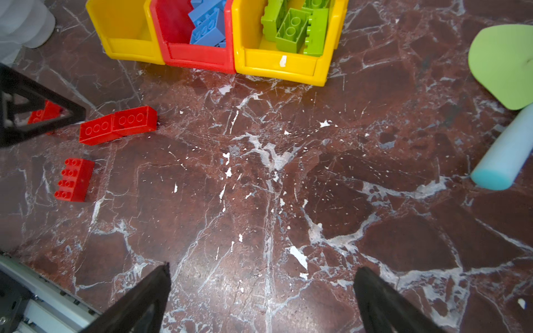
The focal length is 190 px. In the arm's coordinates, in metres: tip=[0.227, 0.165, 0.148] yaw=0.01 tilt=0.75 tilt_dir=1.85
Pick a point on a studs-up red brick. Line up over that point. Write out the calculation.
Studs-up red brick: pixel (130, 121)
Where the gripper would land: (284, 242)
Gap right in the image ~ -0.231 m
Gap up in the image ~ 0.164 m
Image right, in the arm's axes = (cos(yaw), sin(yaw)) = (cos(0.01), sin(0.01)) = (1.000, 0.010)
Image up, in the arm's axes = (-sin(yaw), cos(yaw)) = (-0.010, 1.000)
Move = gap right * image right + gap up * image up = -0.231 * (1.000, 0.010) + 0.164 * (-0.010, 1.000) = (-0.233, 0.162) m
Goal = tip + move = (0.227, 0.165) + (-0.233, 0.162) = (-0.006, 0.327) m
Distance to move = sqrt((-0.233)**2 + 0.162**2) = 0.284 m
Lined up to begin with (within 0.02 m)? 0.284 >= 0.02, so no
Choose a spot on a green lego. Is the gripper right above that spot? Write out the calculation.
Green lego: pixel (274, 14)
Where the gripper would land: (284, 242)
Gap right in the image ~ 0.002 m
Gap up in the image ~ 0.277 m
Image right, in the arm's axes = (cos(yaw), sin(yaw)) = (cos(0.01), sin(0.01)) = (1.000, 0.010)
Image up, in the arm's axes = (-sin(yaw), cos(yaw)) = (-0.010, 1.000)
Move = gap right * image right + gap up * image up = 0.002 * (1.000, 0.010) + 0.277 * (-0.010, 1.000) = (-0.001, 0.277) m
Goal = tip + move = (0.227, 0.165) + (-0.001, 0.277) = (0.226, 0.442) m
Distance to move = sqrt((-0.001)**2 + 0.277**2) = 0.277 m
Lined up (within 0.02 m)? 0.277 >= 0.02, so no
